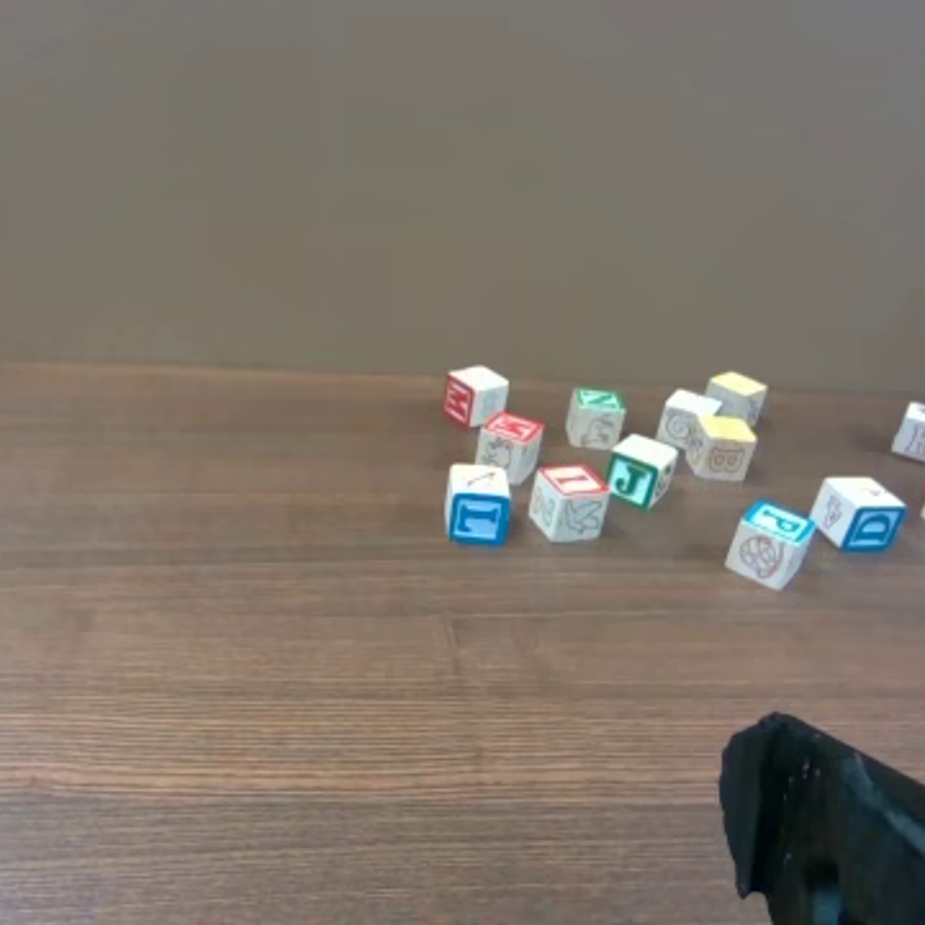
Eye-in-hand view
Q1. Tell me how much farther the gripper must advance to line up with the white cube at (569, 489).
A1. 320 mm in the pointing direction.

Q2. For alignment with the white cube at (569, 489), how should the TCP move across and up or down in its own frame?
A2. Move the gripper 118 mm to the right and 133 mm down.

